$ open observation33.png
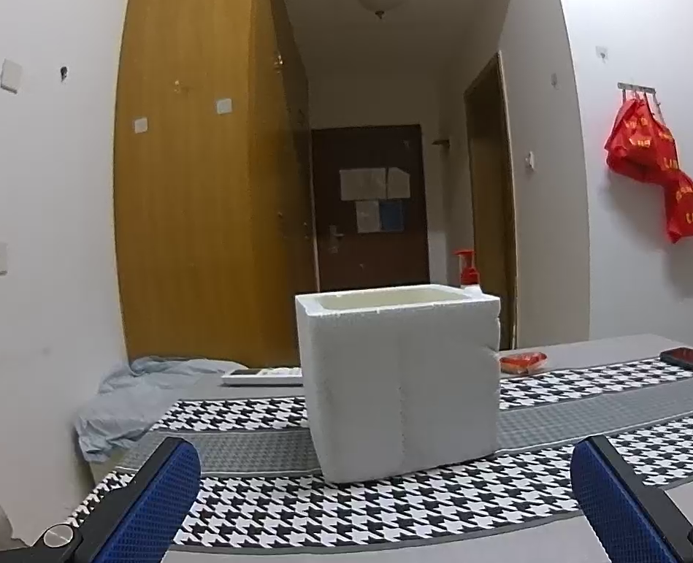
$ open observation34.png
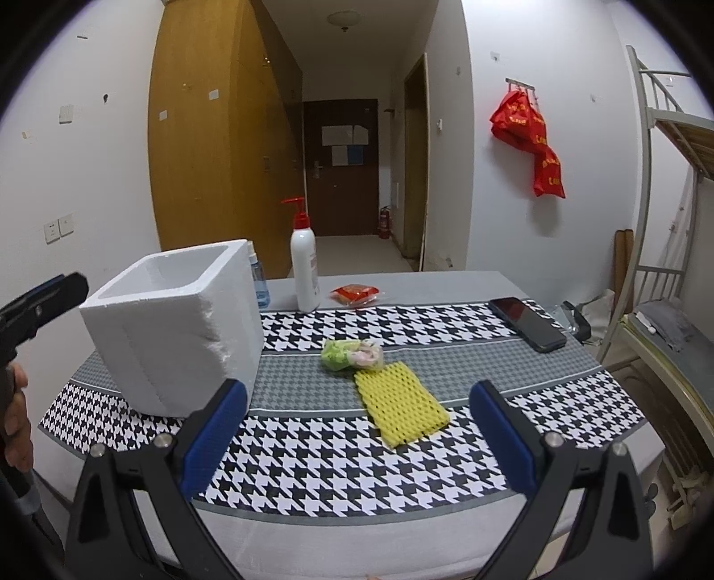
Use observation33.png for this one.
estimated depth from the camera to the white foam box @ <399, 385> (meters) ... 0.383
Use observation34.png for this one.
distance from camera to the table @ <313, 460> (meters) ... 0.231
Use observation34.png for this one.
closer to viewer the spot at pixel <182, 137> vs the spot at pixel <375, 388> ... spot at pixel <375, 388>
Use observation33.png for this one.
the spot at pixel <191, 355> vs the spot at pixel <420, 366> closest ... spot at pixel <420, 366>
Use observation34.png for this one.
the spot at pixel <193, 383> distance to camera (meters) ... 0.237
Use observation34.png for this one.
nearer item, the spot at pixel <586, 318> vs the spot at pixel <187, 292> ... spot at pixel <187, 292>
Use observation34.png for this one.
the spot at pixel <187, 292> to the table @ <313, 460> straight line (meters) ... 0.191
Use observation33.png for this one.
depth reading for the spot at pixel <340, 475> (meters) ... 0.383
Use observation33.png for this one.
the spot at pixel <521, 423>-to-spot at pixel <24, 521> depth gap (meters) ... 0.394
